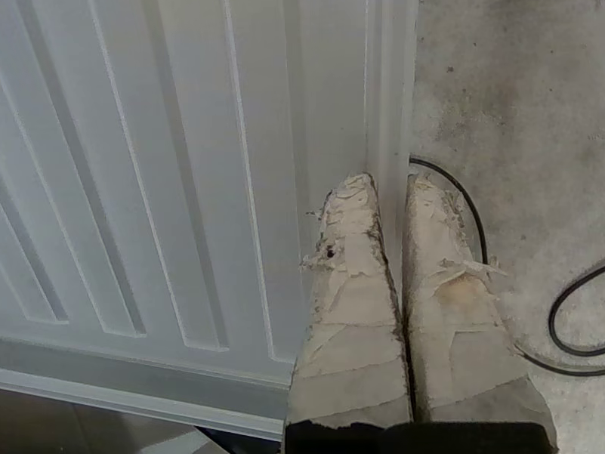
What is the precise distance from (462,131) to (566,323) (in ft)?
0.853

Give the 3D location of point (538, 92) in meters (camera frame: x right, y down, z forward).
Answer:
(0.278, -0.158, 0.546)

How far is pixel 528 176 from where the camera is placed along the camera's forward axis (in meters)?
0.551

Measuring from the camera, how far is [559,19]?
54.1 cm

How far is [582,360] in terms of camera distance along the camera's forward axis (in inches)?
21.59

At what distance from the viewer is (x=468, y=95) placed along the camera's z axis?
21.98 inches

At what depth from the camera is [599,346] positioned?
0.545 metres

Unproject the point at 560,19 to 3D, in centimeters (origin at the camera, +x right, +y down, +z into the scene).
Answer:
(30.4, -24.5, 54.1)

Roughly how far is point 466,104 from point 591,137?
0.151m

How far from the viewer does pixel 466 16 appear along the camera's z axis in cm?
55.6

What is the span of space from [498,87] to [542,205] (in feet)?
0.488

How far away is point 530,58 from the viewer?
1.794 feet

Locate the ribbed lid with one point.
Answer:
(87, 136)

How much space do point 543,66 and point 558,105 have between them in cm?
5.0

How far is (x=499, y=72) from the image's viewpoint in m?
0.552
